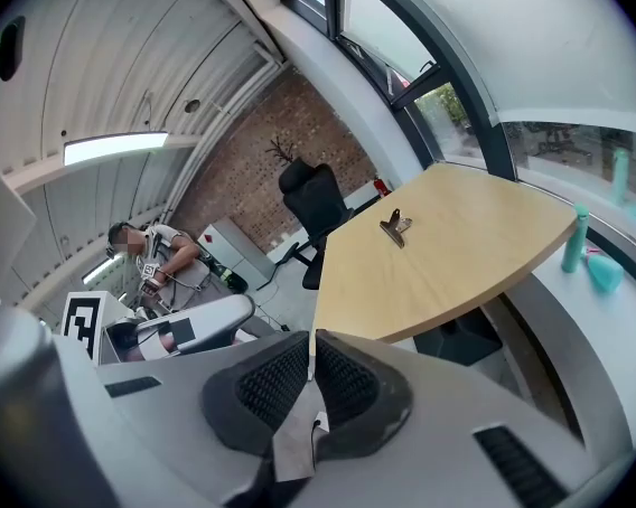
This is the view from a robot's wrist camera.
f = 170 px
Camera-to-clip seen at (392, 228) range?
A. 0.27 m
B. 0.47 m
=> B
How far is pixel (347, 187) from where the picture was taken?
A. 1.60 m
B. 7.52 m
C. 2.68 m
D. 4.49 m
=> C
How much distance separates the camera from pixel (431, 288)?
A. 0.28 m
B. 0.14 m
=> A
camera to pixel (314, 181) distance pls
A. 3.60 m
B. 2.51 m
C. 1.22 m
D. 1.75 m
=> C
